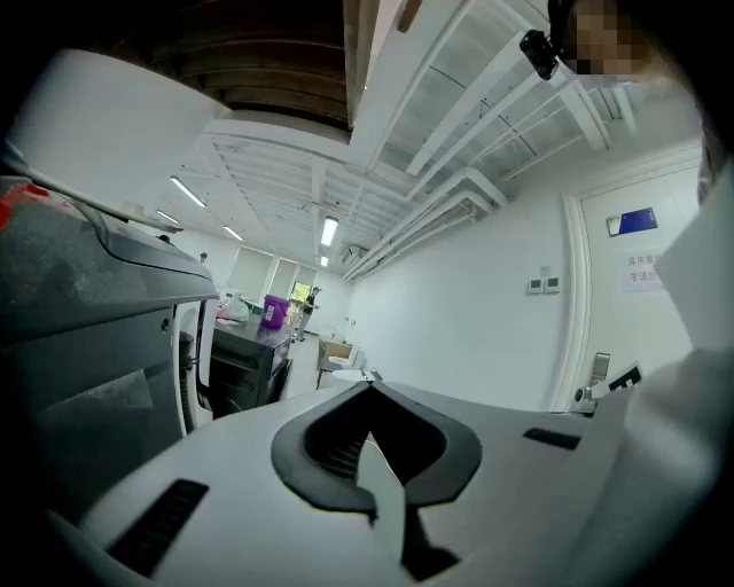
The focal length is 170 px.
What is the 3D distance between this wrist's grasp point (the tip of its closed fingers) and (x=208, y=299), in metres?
0.313

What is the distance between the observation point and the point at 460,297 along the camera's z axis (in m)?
1.460

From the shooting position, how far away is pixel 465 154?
1134 mm

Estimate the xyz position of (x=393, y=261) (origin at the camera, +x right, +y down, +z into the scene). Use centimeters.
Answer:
(52.7, -67.7, 330.0)

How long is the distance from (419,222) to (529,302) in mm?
1398

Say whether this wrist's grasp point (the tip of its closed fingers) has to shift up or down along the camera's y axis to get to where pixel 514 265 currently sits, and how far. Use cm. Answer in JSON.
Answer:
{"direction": "up", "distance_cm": 27.6}

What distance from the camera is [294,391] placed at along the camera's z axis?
2.176 meters

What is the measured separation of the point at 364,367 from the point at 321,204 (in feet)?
9.433

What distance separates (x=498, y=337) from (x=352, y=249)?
11.304 ft

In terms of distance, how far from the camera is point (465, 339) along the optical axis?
4.199ft

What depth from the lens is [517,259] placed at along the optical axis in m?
0.983

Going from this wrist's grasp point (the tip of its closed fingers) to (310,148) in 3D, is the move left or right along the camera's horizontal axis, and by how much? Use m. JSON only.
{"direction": "left", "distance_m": 0.524}

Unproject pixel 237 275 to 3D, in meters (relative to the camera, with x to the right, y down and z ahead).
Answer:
(-3.669, -0.604, 4.282)

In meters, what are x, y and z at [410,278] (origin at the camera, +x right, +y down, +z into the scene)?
(0.639, -0.278, 2.513)

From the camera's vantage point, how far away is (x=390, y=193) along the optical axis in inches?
60.70

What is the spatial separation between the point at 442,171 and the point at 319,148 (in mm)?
1181

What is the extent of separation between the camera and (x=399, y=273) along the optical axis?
2895 millimetres

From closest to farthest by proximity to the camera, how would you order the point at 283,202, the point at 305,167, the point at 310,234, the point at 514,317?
the point at 514,317 → the point at 305,167 → the point at 283,202 → the point at 310,234

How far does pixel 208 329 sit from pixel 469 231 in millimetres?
1982

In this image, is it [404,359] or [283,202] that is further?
[283,202]

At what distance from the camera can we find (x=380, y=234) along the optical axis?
279.4cm

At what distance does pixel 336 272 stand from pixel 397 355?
3.741 meters

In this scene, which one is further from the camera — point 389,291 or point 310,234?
point 310,234

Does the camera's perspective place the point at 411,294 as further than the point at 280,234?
No

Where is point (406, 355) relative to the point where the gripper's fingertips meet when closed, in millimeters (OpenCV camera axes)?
(469, 658, 1884)

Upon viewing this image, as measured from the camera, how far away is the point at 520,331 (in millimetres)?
864

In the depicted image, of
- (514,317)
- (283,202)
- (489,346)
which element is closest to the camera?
(514,317)
